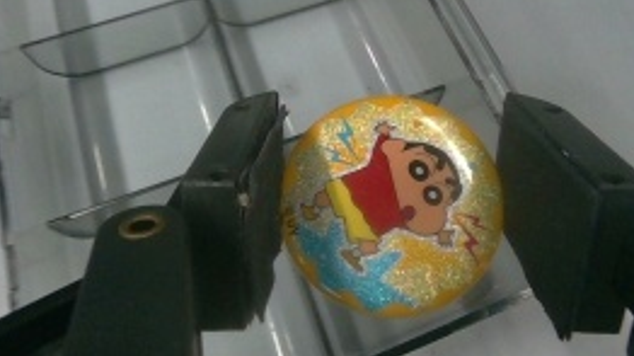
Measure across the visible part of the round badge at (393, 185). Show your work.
Physical size ≈ 3.6 cm
Edges: (393, 98), (393, 316)
Apparent size = 316 - 98 = 218 px
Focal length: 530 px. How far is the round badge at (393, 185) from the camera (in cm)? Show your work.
Depth = focal length · physical size / apparent size = 530 · 3.6 / 218 = 8.8 cm
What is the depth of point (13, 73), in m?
0.153
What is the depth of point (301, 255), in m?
0.088
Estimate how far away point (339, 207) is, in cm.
8.8
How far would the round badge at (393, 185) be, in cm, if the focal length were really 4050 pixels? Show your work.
Depth = focal length · physical size / apparent size = 4050 · 3.6 / 218 = 66.9 cm
